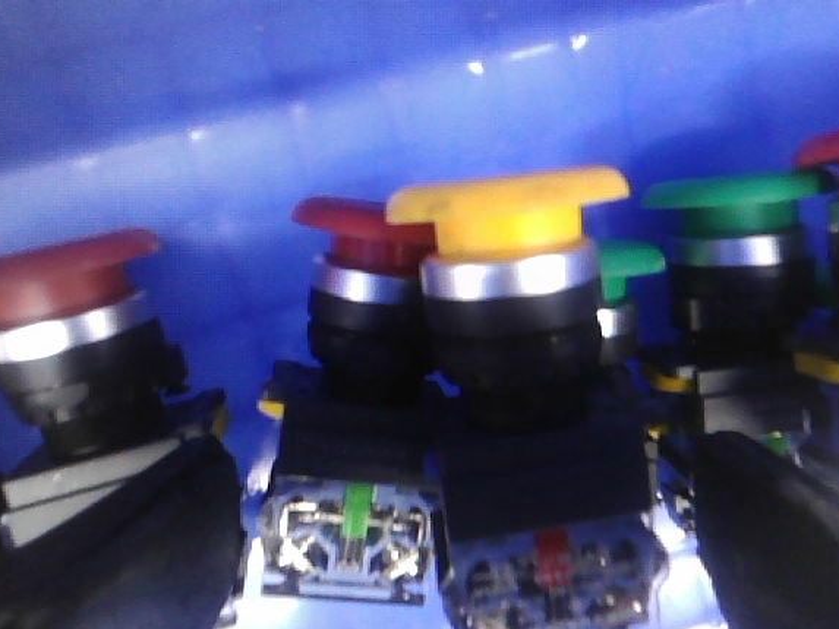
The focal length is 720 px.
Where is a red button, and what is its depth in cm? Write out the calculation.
Position in the image: (57, 281)
Edges: (67, 243), (83, 312)
Size in pixels = √((83 − 67)² + (312 − 243)²) = 71 px
True size ≈ 1.2 cm
Depth = focal length × true size / size in pixels = 720 × 1.2 / 71 = 12.2 cm
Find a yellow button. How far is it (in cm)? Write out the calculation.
Position in the image: (519, 215)
Edges: (505, 177), (513, 256)
Size in pixels = √((513 − 505)² + (256 − 177)²) = 79 px
True size ≈ 1.3 cm
Depth = focal length × true size / size in pixels = 720 × 1.3 / 79 = 11.8 cm
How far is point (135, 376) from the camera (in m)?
0.132
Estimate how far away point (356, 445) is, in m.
0.131
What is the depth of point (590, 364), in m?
0.122
